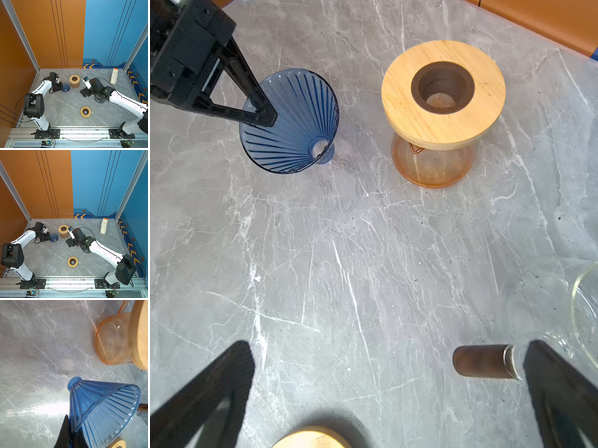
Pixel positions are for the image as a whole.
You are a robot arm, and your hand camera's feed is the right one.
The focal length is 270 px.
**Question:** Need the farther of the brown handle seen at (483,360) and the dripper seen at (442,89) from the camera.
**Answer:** The dripper.

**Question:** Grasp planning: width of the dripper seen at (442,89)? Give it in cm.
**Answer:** About 11.0 cm.

